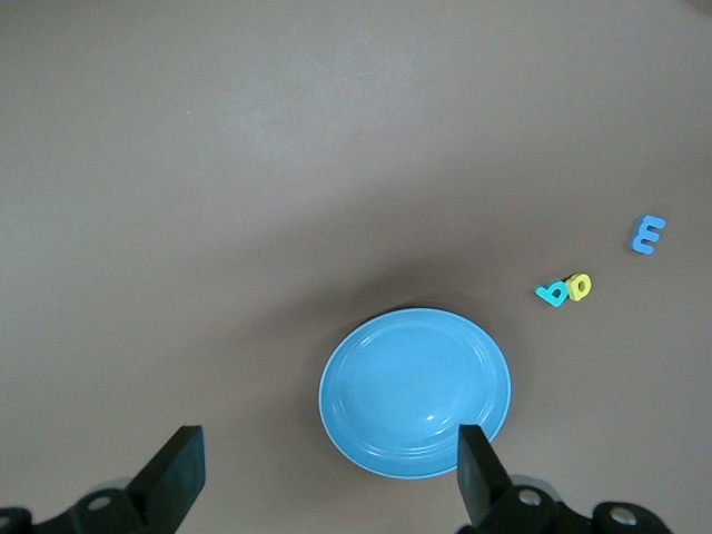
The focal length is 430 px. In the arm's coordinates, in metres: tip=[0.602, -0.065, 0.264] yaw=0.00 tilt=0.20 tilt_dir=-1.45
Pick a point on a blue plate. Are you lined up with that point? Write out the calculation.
Blue plate: pixel (414, 391)
Where the gripper would land: (341, 256)
Gap right in the picture ≈ 0.074 m
Gap up in the picture ≈ -0.147 m
Picture right, in the arm's axes = (cos(yaw), sin(yaw)) = (cos(0.00), sin(0.00)) = (1.000, 0.000)
Picture up, in the arm's axes = (-sin(yaw), cos(yaw)) = (0.000, 1.000)
Move = gap right × picture right + gap up × picture up = 0.074 × (1.000, 0.000) + (-0.147) × (0.000, 1.000) = (0.074, -0.147) m
Goal = tip + move = (0.602, -0.065) + (0.074, -0.147) = (0.676, -0.212) m
Distance to move = √(0.074² + (-0.147)²) = 0.165 m
Lined up (within 0.02 m)? 0.165 ≥ 0.02, so no
